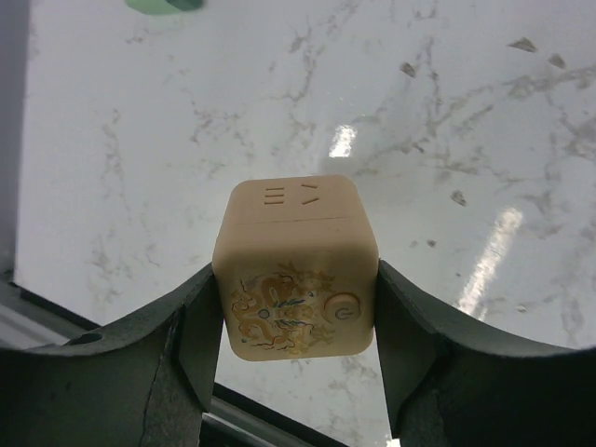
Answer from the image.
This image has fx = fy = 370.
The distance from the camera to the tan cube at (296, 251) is 11.8 centimetres.
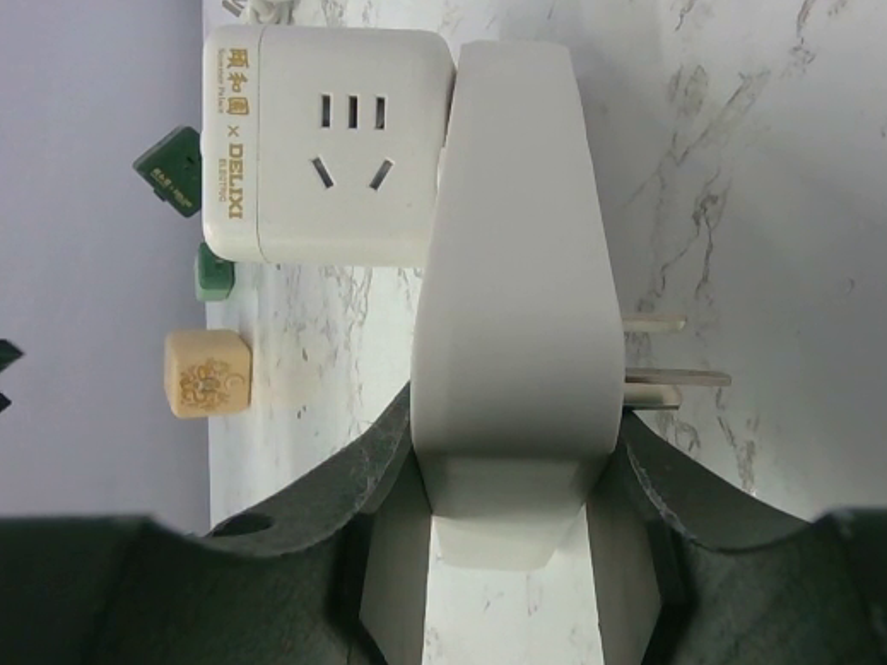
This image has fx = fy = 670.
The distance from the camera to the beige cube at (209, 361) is 51.7 centimetres.
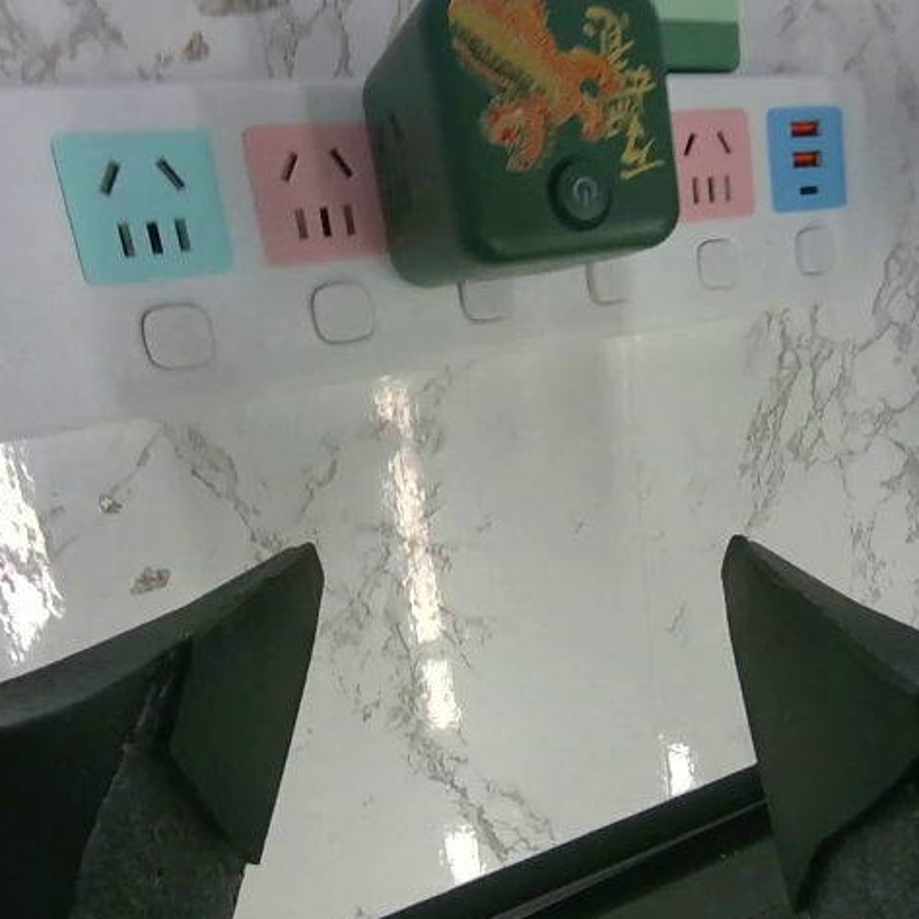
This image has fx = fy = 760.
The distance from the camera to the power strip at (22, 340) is 17.3 centimetres.
